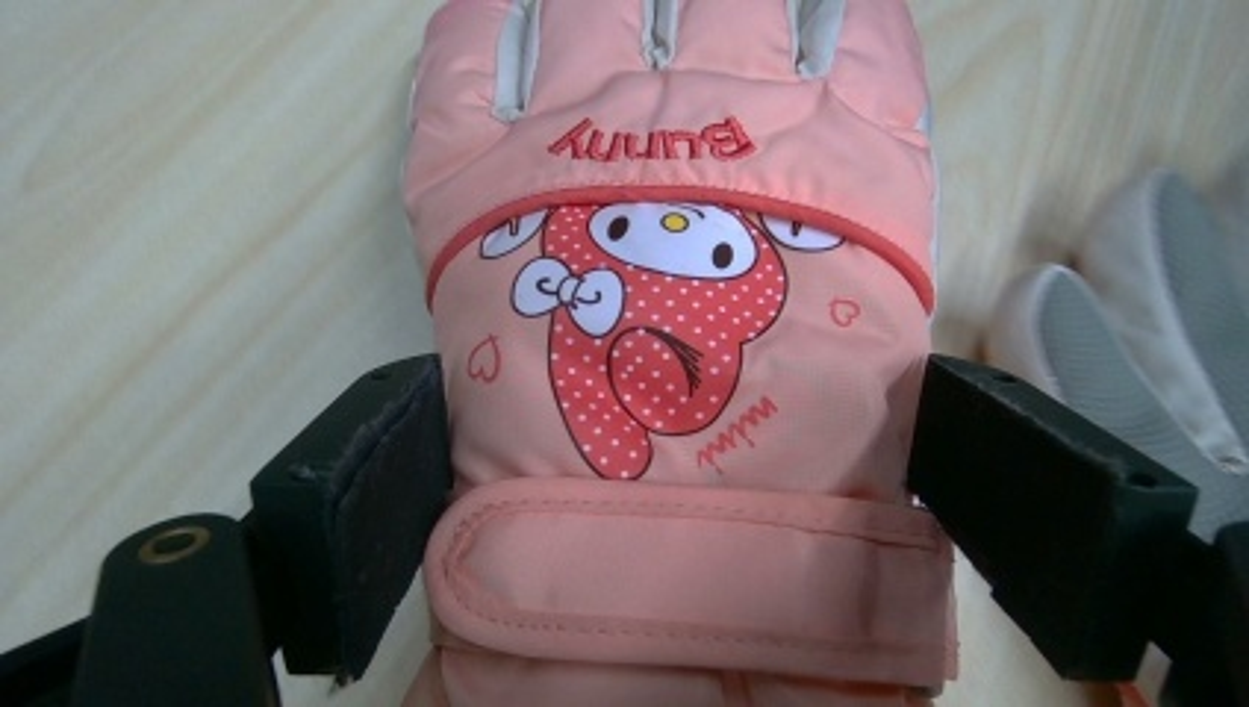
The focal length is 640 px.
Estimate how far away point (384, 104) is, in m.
0.160
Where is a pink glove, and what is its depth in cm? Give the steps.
Pixel: (670, 190)
Edge pixels: (442, 355), (925, 349)
Size in pixels = √((925 - 442)² + (355 - 349)²) = 483 px
Physical size ≈ 7.0 cm
Distance from the camera = focal length · physical size / size in pixels = 640 · 7.0 / 483 = 9.3 cm
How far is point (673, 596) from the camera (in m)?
0.079
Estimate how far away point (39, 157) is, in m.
0.149
